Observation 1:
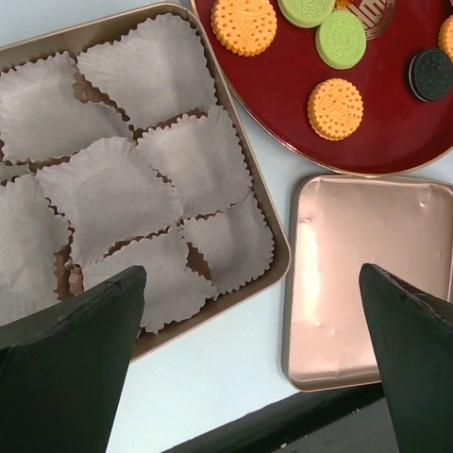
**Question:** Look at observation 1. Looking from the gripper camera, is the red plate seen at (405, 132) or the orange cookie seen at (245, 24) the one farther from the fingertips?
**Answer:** red plate

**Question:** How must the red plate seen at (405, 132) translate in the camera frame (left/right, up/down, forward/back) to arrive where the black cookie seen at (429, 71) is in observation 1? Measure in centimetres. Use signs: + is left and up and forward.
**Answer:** [-1.7, 5.1, -1.1]

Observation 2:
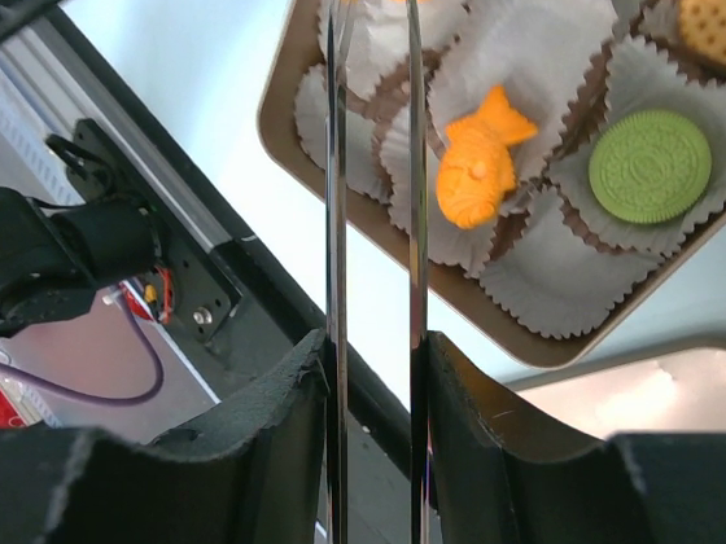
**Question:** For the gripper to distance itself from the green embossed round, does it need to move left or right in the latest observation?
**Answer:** left

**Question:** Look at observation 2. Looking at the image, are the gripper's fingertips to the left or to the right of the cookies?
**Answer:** left

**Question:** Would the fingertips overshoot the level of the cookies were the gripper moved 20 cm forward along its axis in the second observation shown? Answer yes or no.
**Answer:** Yes

